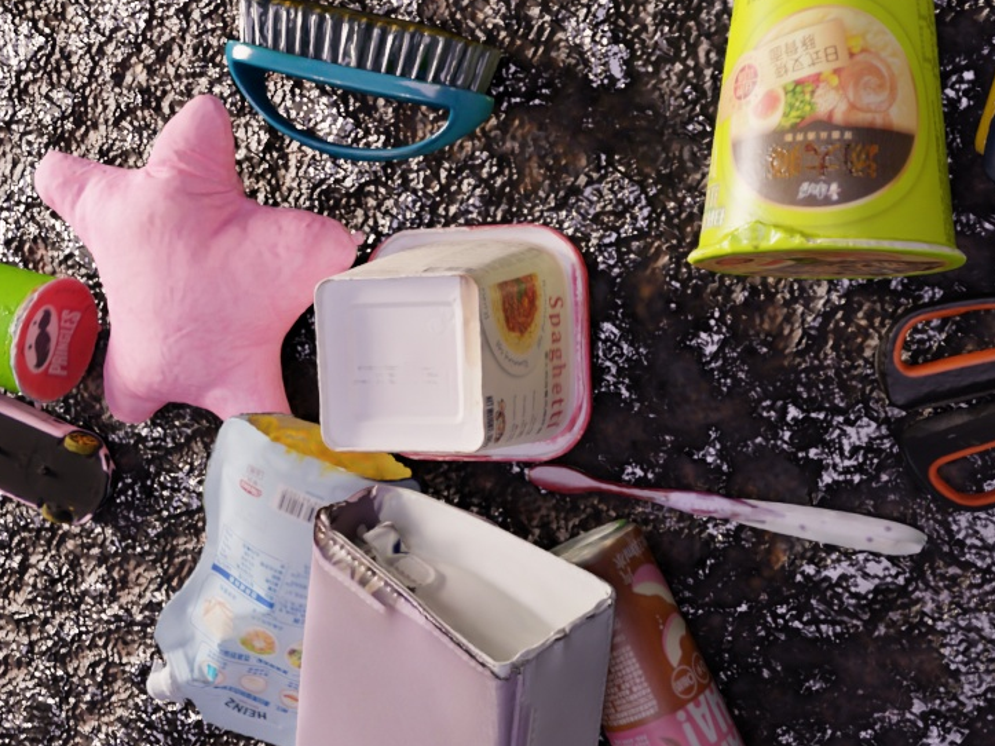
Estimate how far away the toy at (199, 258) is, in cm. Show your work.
Edge pixels: (186, 103), (286, 413)
True size ≈ 16.8 cm
Size in the image = √((286 - 186)² + (413 - 103)²) = 326 px
Focal length ≈ 1260 px
Depth = focal length · true size / size in the image = 1260 · 16.8 / 326 = 64.9 cm
